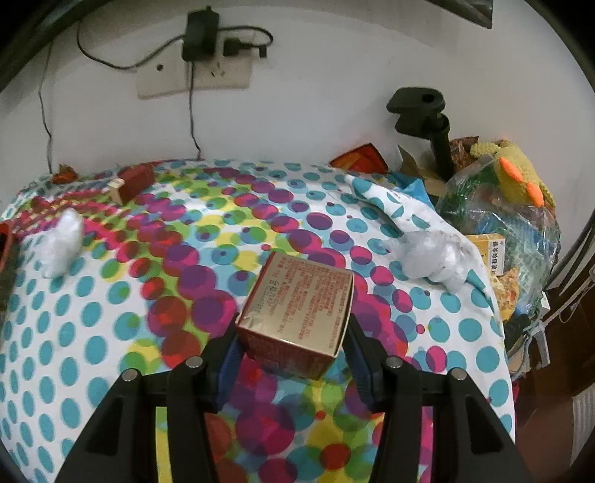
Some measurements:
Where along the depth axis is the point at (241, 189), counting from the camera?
About 0.263 m from the camera.

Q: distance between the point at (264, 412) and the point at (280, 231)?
About 0.158 m apart.

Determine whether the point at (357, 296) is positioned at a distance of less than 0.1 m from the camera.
no

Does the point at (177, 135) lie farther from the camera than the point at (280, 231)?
yes

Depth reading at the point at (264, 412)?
About 0.111 m.

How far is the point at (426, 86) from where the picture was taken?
Estimated at 0.228 m.

